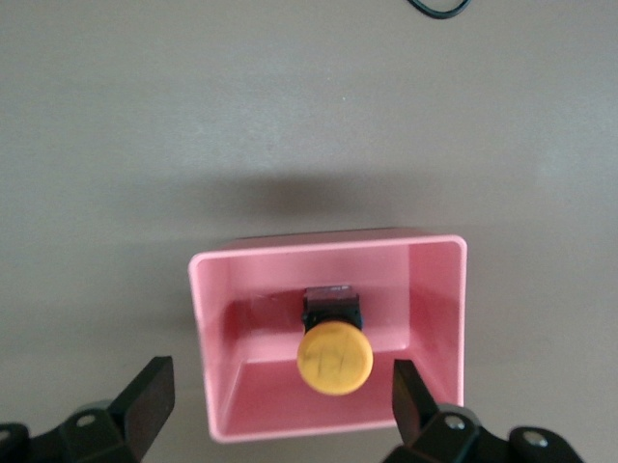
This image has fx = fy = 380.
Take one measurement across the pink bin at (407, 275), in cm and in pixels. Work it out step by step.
True size ≈ 14.3 cm
Edge pixels: (200, 344), (463, 319)
Size in pixels = √((463 − 200)² + (344 − 319)²) = 264 px
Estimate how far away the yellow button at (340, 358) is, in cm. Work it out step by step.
True size ≈ 3.8 cm
Edge pixels: (297, 358), (372, 358)
Size in pixels = 372 − 297 = 75 px
Distance from the camera = focal length × true size ÷ size in pixels = 380 × 3.8 ÷ 75 = 19.3 cm
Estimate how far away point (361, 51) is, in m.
0.244
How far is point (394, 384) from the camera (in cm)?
14.2
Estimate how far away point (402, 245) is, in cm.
26.6
